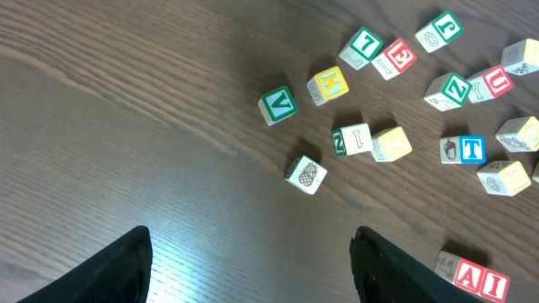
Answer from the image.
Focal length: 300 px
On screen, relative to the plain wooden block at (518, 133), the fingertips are lower.
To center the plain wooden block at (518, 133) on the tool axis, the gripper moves 30 cm to the right and 7 cm down.
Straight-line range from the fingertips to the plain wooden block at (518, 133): 39 cm.
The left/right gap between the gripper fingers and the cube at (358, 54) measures 12 cm to the right.
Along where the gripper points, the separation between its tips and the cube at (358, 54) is 26 cm.
